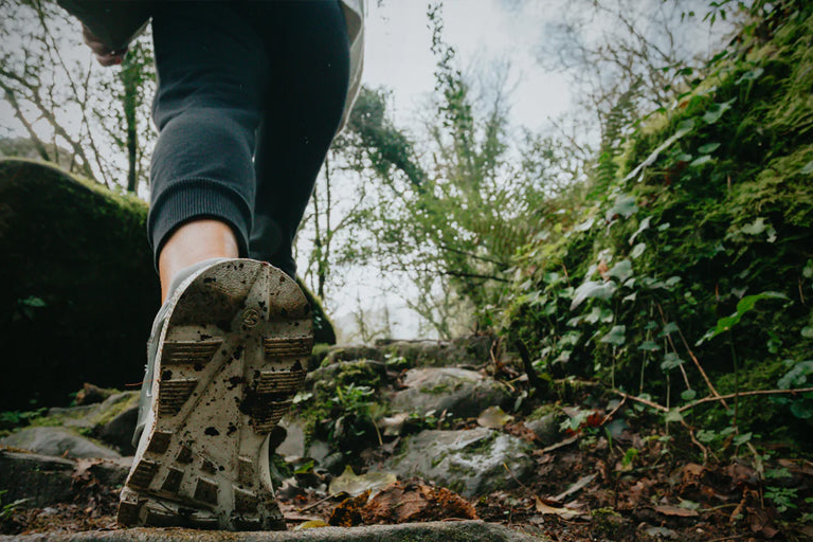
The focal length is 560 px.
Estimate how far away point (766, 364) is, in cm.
82.2
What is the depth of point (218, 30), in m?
0.685
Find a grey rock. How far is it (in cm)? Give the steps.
Position in the image: (421, 353)
Edges: (326, 353), (490, 350)
Apparent span = sqrt((490 - 326)**2 + (353 - 350)**2) = 164 px
Real span ~ 51.9 cm
Depth = focal length * real span / apparent span = 560 * 51.9 / 164 = 177.2 cm
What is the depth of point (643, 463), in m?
0.845
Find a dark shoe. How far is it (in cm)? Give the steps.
Position in the image: (218, 400)
Edges: (184, 526), (255, 262)
Apparent span = sqrt((255 - 184)**2 + (526 - 262)**2) = 273 px
Real span ~ 24.9 cm
Depth = focal length * real span / apparent span = 560 * 24.9 / 273 = 51.1 cm
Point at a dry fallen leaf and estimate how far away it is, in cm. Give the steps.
Position in the image: (416, 504)
Edges: (363, 507), (472, 505)
Apparent span = sqrt((472 - 363)**2 + (507 - 505)**2) = 109 px
Real span ~ 12.0 cm
Depth = focal length * real span / apparent span = 560 * 12.0 / 109 = 61.7 cm
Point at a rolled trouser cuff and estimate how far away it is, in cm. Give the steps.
Position in the image: (197, 209)
Edges: (150, 213), (250, 209)
Apparent span = sqrt((250 - 150)**2 + (213 - 209)**2) = 100 px
Real span ~ 10.1 cm
Depth = focal length * real span / apparent span = 560 * 10.1 / 100 = 56.6 cm
